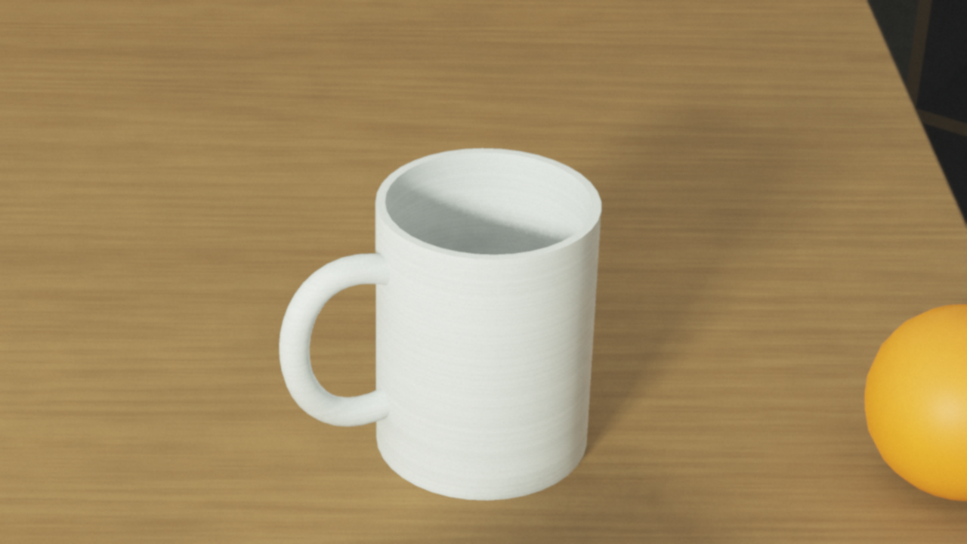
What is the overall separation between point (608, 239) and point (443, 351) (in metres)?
0.198

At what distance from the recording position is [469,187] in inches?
28.74

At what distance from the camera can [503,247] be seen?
743mm

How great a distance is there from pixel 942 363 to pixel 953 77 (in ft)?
3.754

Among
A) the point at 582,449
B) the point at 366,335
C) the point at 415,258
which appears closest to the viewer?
the point at 415,258

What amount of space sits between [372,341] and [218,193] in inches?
5.27

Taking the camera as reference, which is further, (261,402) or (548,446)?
(261,402)

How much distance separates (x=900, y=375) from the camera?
0.694 metres

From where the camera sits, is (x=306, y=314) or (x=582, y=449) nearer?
(x=306, y=314)

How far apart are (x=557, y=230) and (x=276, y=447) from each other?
126 mm

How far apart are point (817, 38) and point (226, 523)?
0.473 m

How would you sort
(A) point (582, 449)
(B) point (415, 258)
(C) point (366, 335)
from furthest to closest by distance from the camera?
(C) point (366, 335) > (A) point (582, 449) > (B) point (415, 258)

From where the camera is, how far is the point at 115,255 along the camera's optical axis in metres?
0.845

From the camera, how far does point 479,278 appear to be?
0.665 m

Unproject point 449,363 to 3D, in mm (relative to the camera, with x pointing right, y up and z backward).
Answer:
(-11, -30, -685)

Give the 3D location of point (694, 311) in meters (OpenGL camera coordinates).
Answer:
(0.084, -0.016, -0.819)

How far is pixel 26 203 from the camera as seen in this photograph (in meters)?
0.879

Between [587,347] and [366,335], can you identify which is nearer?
[587,347]

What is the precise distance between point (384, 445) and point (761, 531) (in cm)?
13.4

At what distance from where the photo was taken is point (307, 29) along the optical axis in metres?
1.035

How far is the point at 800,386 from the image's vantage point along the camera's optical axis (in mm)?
776

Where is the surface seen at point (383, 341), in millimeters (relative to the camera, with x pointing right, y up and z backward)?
(-34, -24, -705)

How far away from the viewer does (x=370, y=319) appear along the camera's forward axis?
808 mm
